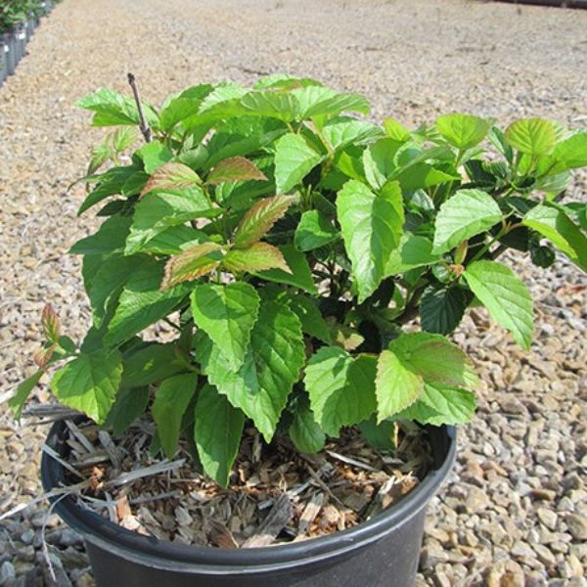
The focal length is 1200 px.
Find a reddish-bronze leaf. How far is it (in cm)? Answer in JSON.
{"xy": [255, 258], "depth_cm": 73.3}
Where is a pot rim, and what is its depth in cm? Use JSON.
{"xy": [241, 556], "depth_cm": 77.7}
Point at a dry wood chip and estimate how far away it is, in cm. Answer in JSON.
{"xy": [272, 523], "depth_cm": 87.0}
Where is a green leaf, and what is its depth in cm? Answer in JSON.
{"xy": [259, 367], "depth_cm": 76.6}
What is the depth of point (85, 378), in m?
0.79
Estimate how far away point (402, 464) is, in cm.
91.6
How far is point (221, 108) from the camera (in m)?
0.79
